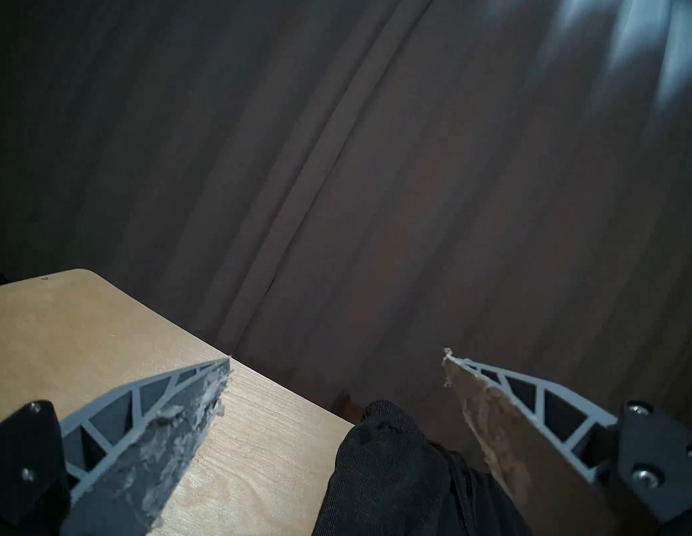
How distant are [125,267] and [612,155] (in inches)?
66.65

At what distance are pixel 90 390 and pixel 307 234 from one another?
32.46 inches

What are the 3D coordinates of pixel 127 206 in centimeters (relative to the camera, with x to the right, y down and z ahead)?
(-74.9, -21.2, 103.8)

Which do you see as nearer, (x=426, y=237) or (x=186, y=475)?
(x=186, y=475)

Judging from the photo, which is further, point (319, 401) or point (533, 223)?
point (319, 401)

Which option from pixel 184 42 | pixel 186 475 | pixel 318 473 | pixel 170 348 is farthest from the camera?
pixel 184 42

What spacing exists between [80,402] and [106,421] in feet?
0.759

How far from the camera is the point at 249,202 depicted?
1008 mm

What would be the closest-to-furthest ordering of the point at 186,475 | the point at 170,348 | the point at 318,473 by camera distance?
1. the point at 186,475
2. the point at 318,473
3. the point at 170,348

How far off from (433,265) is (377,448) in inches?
30.28

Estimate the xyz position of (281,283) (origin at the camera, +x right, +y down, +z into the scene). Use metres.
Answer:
(-0.213, 0.051, 1.057)

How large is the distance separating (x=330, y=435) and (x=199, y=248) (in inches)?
33.97

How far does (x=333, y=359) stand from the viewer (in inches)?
43.24

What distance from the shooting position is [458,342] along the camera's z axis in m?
1.052

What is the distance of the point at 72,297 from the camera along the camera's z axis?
1.072 feet

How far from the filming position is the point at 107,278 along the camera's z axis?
1.080m

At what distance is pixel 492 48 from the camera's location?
934mm

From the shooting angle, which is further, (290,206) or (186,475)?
(290,206)

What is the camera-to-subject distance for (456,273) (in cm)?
102.9

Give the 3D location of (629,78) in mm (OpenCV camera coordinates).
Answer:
(980, -661, 895)

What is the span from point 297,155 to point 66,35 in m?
1.142

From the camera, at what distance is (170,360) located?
33.3cm

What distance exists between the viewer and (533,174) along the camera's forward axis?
96.9 centimetres
